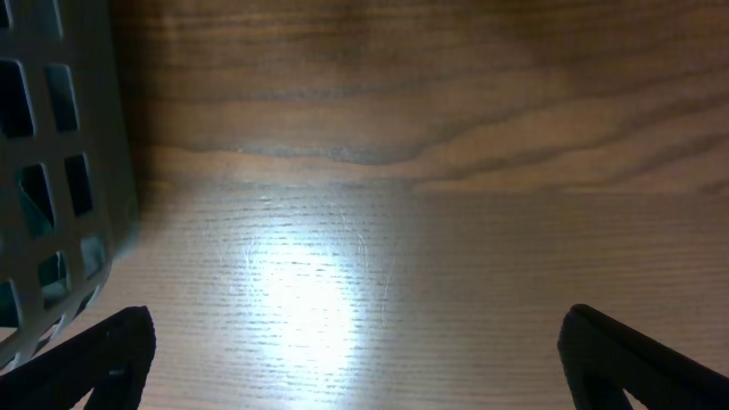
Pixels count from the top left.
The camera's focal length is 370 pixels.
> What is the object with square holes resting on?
It is resting on the brown wooden surface.
> What's the distance to the lattice wall @ <57, 171> from the camera position? Report lengths in metres.
0.145m
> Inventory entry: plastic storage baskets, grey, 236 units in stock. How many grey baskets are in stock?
236 units
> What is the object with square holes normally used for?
It looks like a basket or bin, normally used for holding or storing things.
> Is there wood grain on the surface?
Yes, the brown surface shows wood grain.
